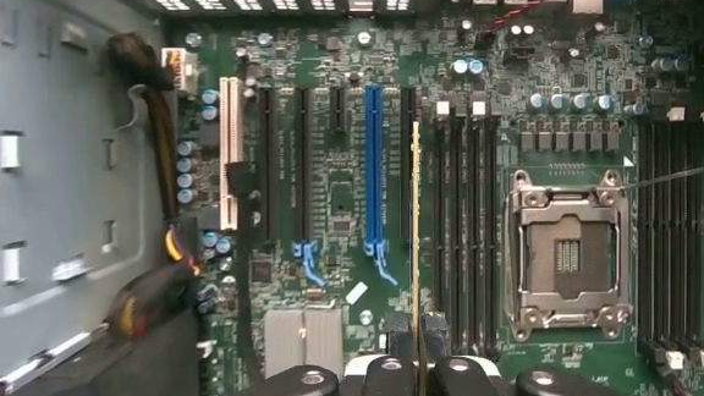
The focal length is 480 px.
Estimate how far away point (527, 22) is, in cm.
29.0
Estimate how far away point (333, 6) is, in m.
0.27
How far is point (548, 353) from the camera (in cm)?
29.1
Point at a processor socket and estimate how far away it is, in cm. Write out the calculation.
Pixel: (566, 232)
Edges: (566, 188), (569, 327)
Size in pixels = √((569 − 566)² + (327 − 188)²) = 139 px
Real size ≈ 8.3 cm
Distance from the camera = focal length × real size ÷ size in pixels = 480 × 8.3 ÷ 139 = 28.7 cm
